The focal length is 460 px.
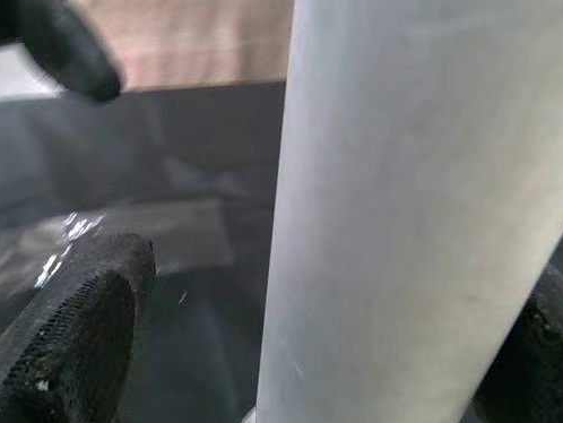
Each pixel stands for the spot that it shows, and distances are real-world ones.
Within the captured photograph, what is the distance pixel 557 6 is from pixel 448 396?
0.054 m

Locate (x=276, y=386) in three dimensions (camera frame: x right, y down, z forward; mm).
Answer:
(-1, 28, 75)

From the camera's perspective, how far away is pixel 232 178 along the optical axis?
1.090ft

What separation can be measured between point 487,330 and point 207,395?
0.151 meters

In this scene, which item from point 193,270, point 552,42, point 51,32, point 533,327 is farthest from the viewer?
point 193,270

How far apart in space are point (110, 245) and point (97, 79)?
0.302 ft

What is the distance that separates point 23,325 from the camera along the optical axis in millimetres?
64

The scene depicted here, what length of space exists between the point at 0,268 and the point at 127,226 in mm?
74

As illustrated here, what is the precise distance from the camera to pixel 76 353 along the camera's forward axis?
0.206ft

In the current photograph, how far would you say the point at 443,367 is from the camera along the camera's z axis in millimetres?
64

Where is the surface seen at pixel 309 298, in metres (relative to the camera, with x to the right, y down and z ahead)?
(0.004, 0.012, 0.062)

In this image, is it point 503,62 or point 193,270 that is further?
point 193,270

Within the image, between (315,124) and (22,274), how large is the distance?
0.247m

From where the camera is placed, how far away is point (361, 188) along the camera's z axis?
51 mm

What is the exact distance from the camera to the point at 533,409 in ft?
0.225

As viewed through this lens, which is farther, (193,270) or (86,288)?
(193,270)

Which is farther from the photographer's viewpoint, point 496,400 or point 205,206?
point 205,206

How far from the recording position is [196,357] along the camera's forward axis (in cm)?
20.3

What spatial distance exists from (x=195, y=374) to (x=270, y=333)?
0.138 meters

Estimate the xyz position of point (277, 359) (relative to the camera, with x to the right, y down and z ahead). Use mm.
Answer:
(-1, 23, 72)

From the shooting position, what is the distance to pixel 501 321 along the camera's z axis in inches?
2.50

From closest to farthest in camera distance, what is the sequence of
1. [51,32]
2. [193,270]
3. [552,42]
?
1. [552,42]
2. [51,32]
3. [193,270]

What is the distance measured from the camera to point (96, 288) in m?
0.071
